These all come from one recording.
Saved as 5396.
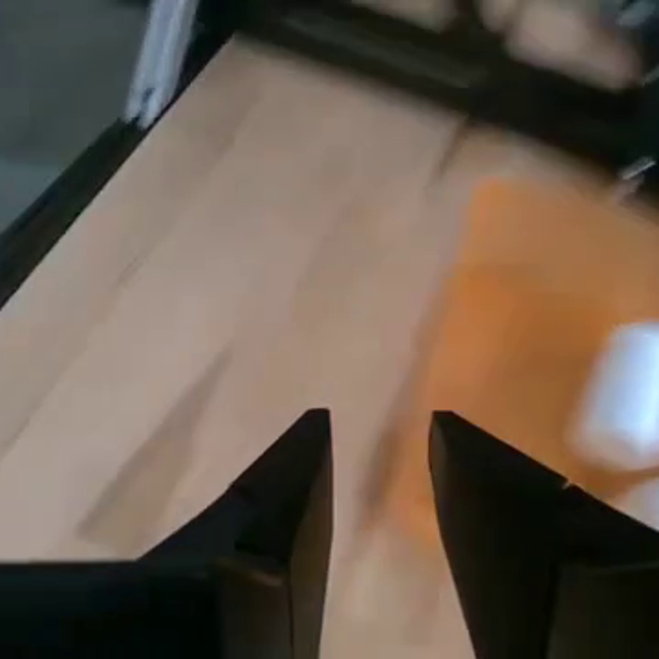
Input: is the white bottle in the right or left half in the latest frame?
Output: right
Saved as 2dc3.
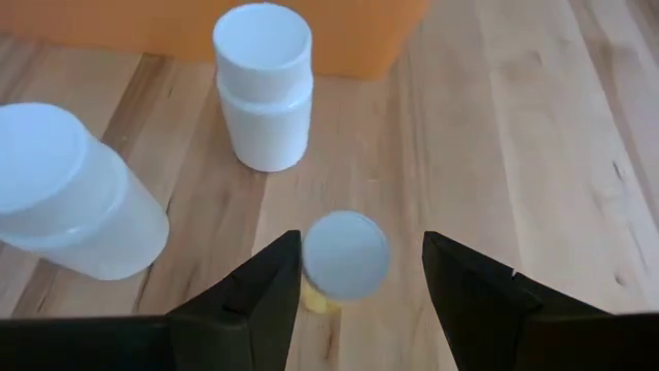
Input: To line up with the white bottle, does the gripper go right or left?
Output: left
